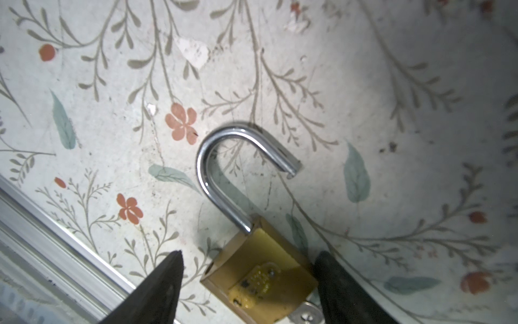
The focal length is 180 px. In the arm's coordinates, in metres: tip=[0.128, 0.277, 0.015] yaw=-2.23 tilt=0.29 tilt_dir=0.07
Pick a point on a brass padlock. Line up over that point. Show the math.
Brass padlock: at (260, 270)
Going straight down, the gripper lands at: (247, 262)
Gap right in the image ≈ 0.008 m
Gap up in the image ≈ 0.003 m
Image right, in the arm's axes = (cos(yaw), sin(yaw)) = (cos(-2.23), sin(-2.23)) = (-0.612, -0.790)
Image up, in the arm's axes = (-sin(yaw), cos(yaw)) = (0.790, -0.612)
Move = gap right × image right + gap up × image up = 0.008 × (-0.612, -0.790) + 0.003 × (0.790, -0.612) = (-0.003, -0.008) m
Goal = tip + move = (0.128, 0.277) + (-0.003, -0.008) = (0.125, 0.269) m
Distance to move = √((-0.003)² + (-0.008)²) = 0.009 m
Lined up already (within 0.02 m)? 0.009 < 0.02, so yes
